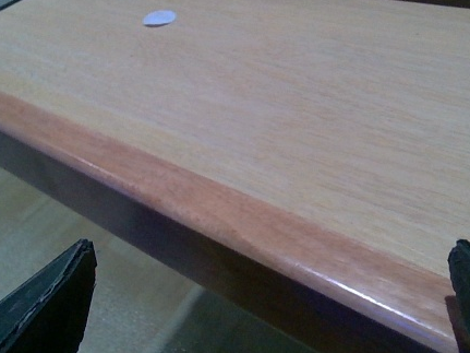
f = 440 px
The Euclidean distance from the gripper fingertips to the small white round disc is 26.7 cm.
